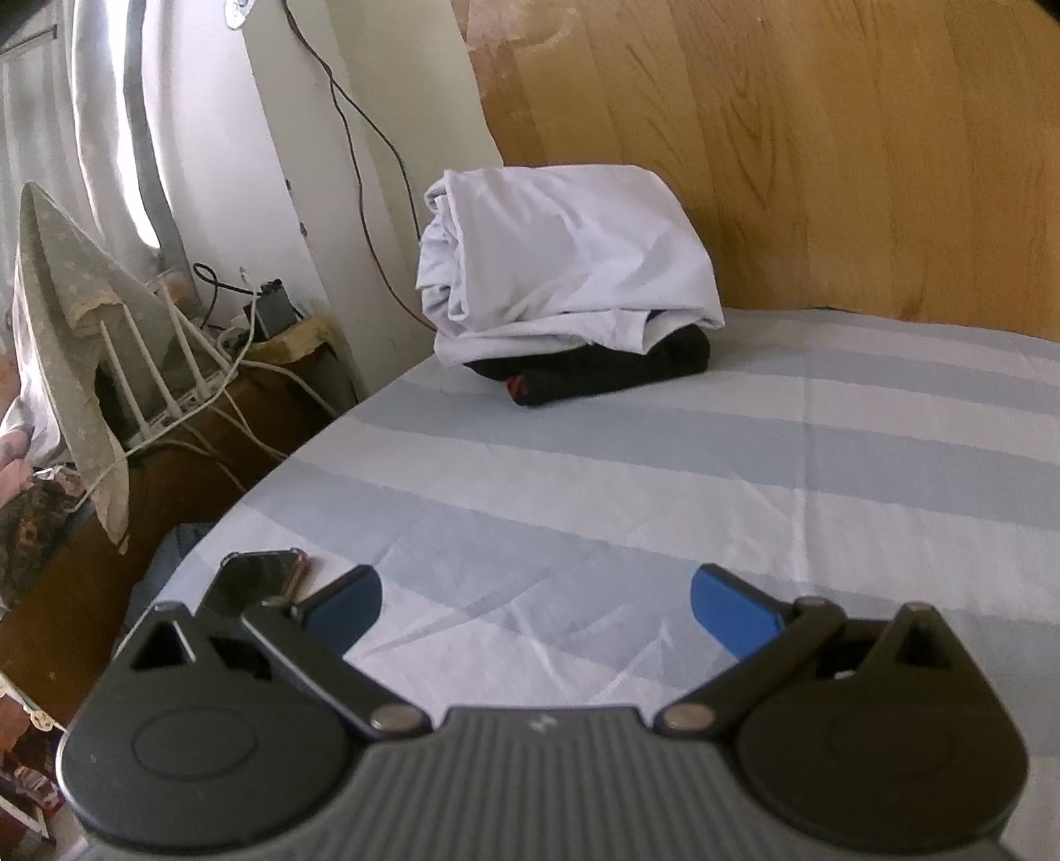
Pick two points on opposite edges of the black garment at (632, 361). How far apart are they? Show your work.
Real size ≈ 15.3 cm
Opposite edges: (506, 383), (709, 349)
Size in the image = √((709 - 506)² + (383 - 349)²) = 206 px
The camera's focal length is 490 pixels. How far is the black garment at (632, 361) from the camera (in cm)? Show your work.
Depth = focal length · real size / size in the image = 490 · 15.3 / 206 = 36.4 cm
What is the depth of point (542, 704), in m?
0.17
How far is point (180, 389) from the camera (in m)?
0.49
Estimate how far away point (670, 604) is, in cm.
19.4
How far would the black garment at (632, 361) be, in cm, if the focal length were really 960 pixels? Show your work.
Depth = focal length · real size / size in the image = 960 · 15.3 / 206 = 71.3 cm
